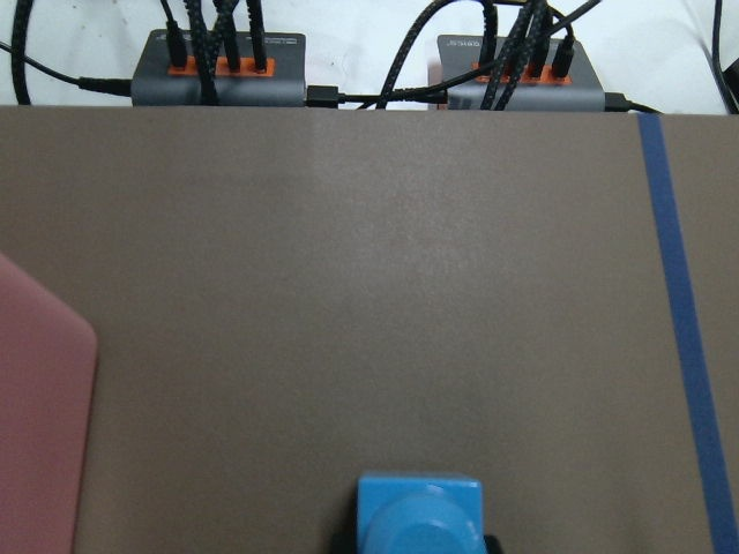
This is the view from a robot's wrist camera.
From the viewpoint of this photo, the point at (80, 162) is 20.1 cm away.
Checking the point at (464, 447) against the point at (340, 132), the farther from the camera turns out to be the point at (340, 132).
In camera coordinates, the point at (698, 448) has a depth of 18.8 cm.
The point at (525, 107) appears at a camera distance of 31.3 cm.
The distance separating the point at (651, 533) and the point at (80, 162) is roughly 24.2 cm.
